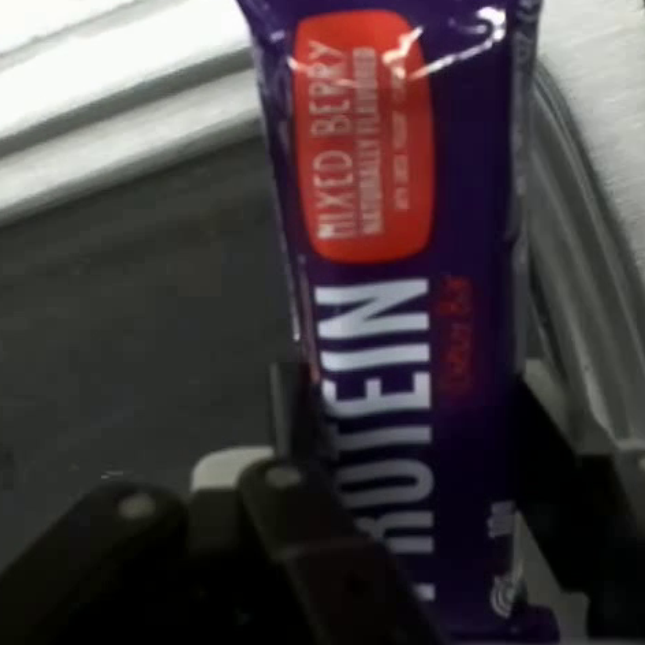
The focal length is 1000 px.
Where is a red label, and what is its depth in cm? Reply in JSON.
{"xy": [364, 112], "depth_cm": 13.3}
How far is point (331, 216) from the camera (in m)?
0.139
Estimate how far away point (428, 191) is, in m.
0.137
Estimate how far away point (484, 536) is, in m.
0.158
